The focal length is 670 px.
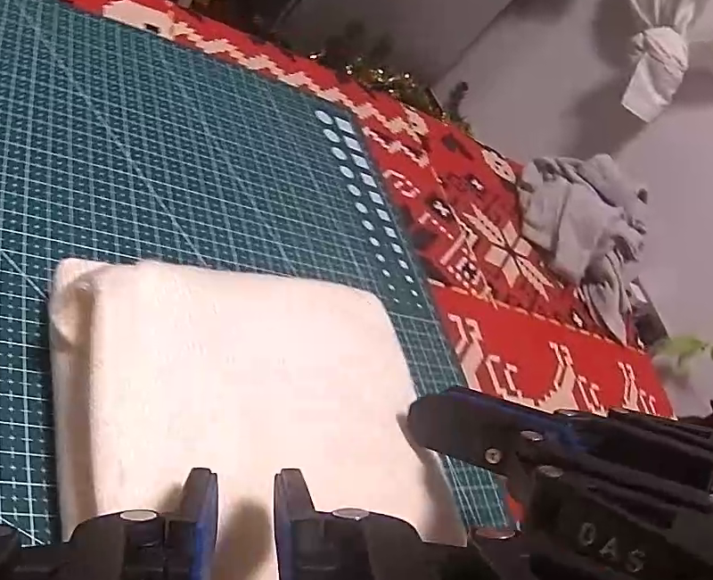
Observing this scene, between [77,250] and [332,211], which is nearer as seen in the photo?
[77,250]

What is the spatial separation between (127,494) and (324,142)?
0.319 metres

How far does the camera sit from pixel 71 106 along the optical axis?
0.295 metres

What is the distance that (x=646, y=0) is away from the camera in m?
1.378

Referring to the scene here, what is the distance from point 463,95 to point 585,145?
0.450 meters

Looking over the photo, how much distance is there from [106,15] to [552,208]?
39.7cm

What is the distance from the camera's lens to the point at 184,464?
0.559ft

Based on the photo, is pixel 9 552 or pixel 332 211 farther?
pixel 332 211

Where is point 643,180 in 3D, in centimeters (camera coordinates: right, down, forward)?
(67.3, -25.7, 143.3)

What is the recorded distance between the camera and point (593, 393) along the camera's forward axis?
479mm

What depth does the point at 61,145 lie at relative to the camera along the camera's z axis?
27.5 centimetres

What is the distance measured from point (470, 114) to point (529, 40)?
0.283 meters

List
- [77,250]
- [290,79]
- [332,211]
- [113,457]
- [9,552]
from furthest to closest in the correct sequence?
[290,79] → [332,211] → [77,250] → [113,457] → [9,552]

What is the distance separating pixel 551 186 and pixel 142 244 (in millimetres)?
428

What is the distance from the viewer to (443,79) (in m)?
1.922

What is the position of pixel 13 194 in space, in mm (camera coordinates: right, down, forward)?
(-136, -41, 240)

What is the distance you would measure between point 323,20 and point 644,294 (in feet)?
3.322

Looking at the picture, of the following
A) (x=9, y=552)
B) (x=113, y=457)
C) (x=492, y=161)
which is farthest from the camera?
(x=492, y=161)

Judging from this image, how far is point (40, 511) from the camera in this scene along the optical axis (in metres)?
0.176

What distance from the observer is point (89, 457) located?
0.515 feet

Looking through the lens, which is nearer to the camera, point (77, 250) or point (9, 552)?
point (9, 552)

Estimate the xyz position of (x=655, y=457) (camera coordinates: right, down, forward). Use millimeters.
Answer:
(103, 54, 204)

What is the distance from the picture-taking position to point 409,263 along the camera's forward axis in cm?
40.5
